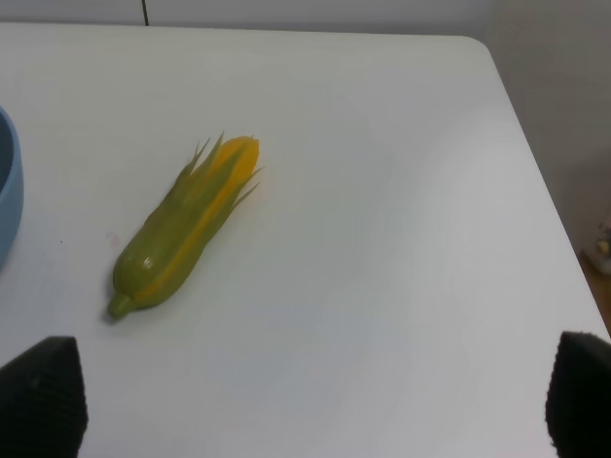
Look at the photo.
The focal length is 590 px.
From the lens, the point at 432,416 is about 40.9 cm away.
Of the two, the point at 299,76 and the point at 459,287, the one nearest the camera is the point at 459,287.
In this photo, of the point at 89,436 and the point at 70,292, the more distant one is the point at 70,292.
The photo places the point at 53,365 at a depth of 10.6 cm.
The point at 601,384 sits 10.4 cm from the camera.
